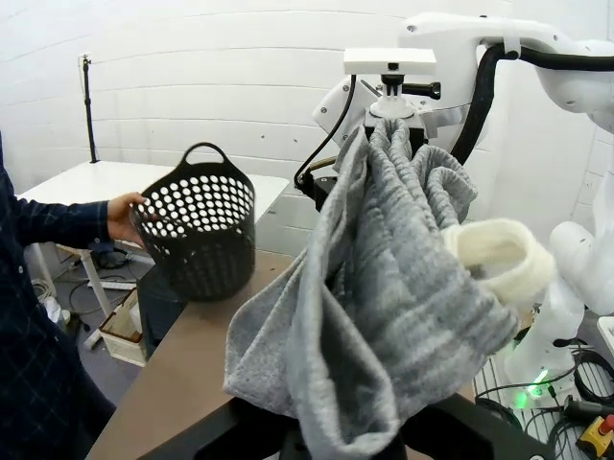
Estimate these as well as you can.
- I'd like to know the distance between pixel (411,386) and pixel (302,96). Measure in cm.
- 163.9 centimetres
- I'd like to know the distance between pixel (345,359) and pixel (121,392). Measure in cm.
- 163.1 centimetres
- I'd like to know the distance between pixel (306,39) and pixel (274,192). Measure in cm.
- 79.4 centimetres
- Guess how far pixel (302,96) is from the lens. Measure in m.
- 1.568 metres
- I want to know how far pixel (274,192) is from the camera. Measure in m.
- 1.254 metres
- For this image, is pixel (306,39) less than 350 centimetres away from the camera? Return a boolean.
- true
